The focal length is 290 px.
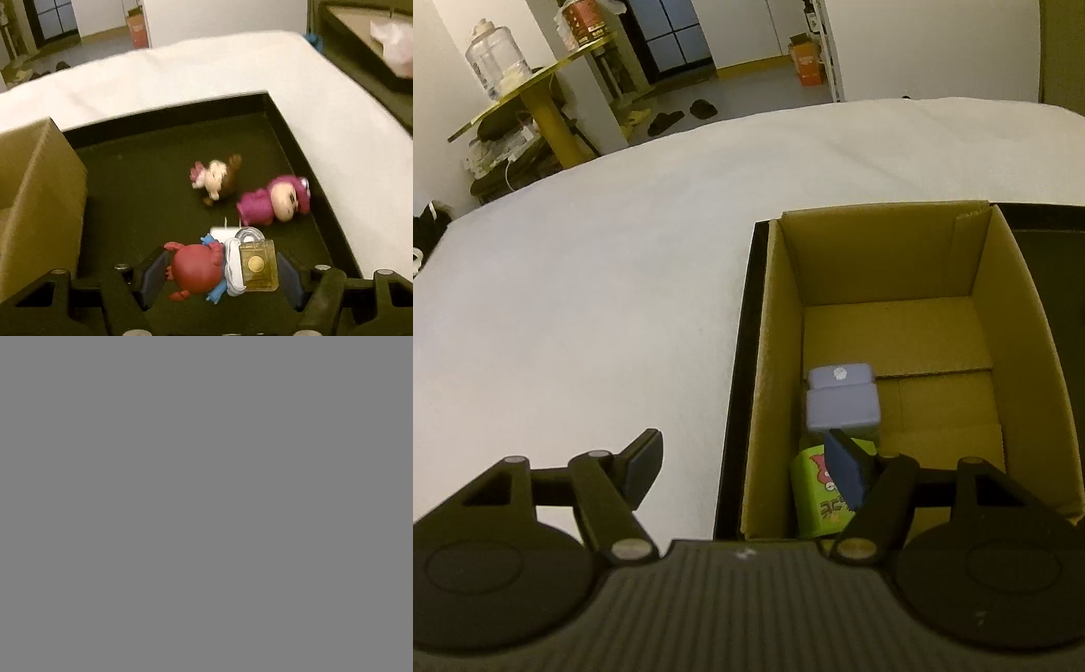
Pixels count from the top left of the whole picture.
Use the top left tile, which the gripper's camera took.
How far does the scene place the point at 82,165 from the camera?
10.08 inches

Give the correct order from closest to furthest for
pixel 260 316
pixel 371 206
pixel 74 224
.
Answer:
pixel 260 316, pixel 74 224, pixel 371 206

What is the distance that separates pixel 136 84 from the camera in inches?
19.15

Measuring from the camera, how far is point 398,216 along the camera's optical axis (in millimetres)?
222

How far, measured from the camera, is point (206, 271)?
0.117 m

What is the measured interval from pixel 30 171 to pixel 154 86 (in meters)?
0.320

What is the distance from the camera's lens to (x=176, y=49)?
0.596 m

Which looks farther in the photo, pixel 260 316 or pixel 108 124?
pixel 108 124

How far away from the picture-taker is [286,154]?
0.292 metres

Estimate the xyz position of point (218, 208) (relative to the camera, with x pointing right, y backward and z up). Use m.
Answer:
(0.011, -0.258, -0.035)

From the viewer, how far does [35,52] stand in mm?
2546

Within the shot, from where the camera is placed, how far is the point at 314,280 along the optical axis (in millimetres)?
87

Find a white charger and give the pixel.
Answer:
(224,232)

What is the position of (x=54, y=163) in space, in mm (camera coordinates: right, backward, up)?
(-121, -210, 5)

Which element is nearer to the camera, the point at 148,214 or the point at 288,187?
the point at 288,187

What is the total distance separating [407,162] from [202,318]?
26.7 cm

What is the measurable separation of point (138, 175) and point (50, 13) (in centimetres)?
316.1

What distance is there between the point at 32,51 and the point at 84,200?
3.185 meters

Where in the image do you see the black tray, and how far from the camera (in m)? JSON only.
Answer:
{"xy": [136, 191], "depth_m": 0.283}
